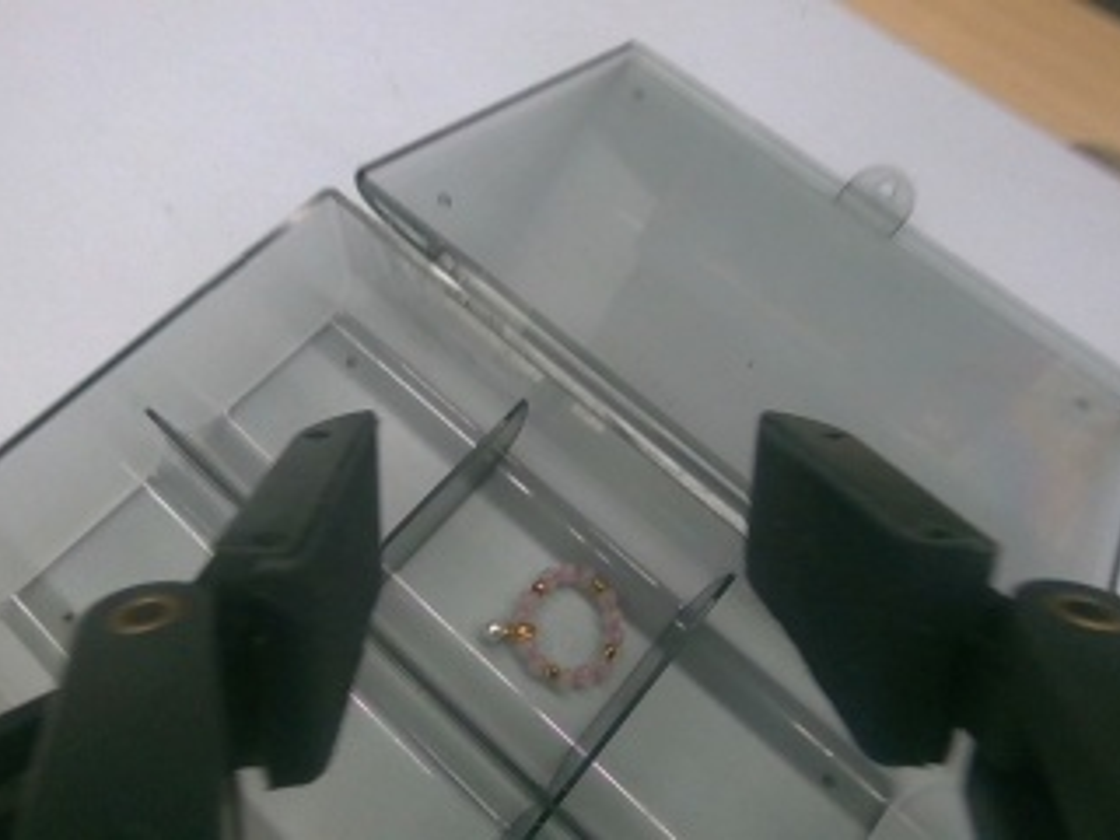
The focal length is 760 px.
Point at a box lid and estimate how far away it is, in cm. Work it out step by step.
Position in the image: (705, 278)
Edge pixels: (506, 103), (1112, 583)
Size in the image = √((1112 − 506)² + (583 − 103)²) = 773 px
Actual size ≈ 21.3 cm
Distance from the camera = focal length × actual size / size in the image = 760 × 21.3 / 773 = 20.9 cm
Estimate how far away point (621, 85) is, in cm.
24.4
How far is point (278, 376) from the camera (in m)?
0.20
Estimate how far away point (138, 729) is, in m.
0.05
